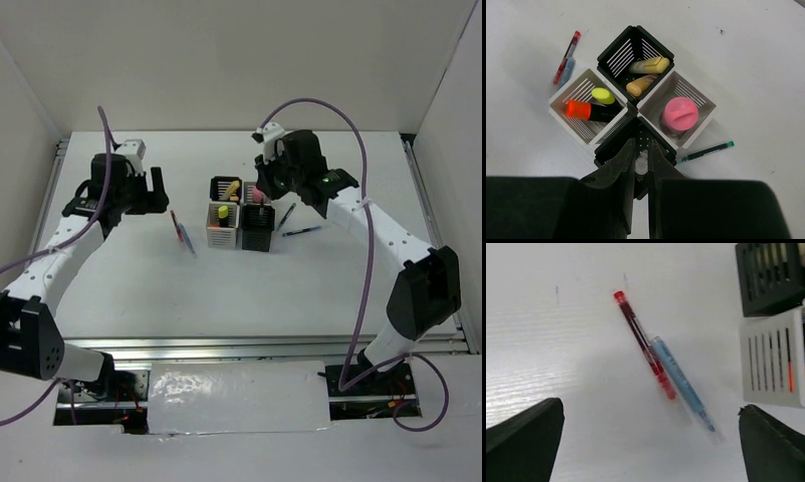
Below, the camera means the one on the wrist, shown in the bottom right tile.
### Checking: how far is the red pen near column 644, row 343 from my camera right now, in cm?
Depth: 32.9 cm.

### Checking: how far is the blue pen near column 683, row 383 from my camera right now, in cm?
Depth: 33.1 cm.

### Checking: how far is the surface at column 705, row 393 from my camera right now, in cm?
Depth: 34.1 cm.

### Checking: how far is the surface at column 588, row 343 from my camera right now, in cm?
Depth: 32.7 cm.

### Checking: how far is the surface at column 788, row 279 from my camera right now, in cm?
Depth: 26.1 cm.

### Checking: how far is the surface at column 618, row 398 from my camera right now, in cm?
Depth: 32.8 cm.

